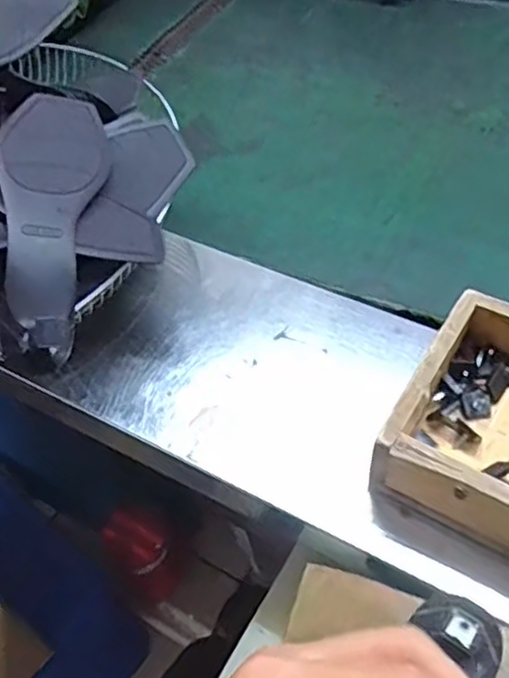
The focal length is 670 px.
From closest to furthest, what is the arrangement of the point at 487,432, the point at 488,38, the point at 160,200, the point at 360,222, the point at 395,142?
the point at 487,432 → the point at 160,200 → the point at 360,222 → the point at 395,142 → the point at 488,38

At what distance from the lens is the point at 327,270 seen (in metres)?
0.634

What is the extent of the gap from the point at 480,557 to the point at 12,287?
352 millimetres

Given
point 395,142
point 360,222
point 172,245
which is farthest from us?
point 395,142

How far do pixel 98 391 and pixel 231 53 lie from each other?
0.568 metres

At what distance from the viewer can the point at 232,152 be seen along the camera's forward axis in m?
0.756

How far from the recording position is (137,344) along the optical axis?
0.551 meters

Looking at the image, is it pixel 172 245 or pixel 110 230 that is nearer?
pixel 110 230

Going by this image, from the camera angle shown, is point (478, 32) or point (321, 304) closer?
point (321, 304)

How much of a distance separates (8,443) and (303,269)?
68.3 cm

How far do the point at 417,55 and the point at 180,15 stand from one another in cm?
37.1

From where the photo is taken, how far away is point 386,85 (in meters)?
0.809

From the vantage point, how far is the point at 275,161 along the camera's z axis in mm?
746

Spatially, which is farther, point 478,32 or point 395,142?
point 478,32

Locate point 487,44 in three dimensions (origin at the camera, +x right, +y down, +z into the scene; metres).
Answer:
(0.282, -0.357, 0.840)

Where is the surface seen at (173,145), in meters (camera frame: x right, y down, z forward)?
(-0.067, -0.159, 0.560)

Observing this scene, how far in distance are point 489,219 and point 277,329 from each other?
0.840 ft

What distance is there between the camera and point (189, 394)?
1.714 feet

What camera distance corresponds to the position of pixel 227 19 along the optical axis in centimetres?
97.1

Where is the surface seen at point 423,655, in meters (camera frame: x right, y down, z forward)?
(0.053, 0.099, 0.208)

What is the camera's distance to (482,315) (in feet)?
1.593

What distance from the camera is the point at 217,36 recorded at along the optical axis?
94.8 centimetres

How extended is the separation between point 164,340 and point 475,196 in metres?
0.350
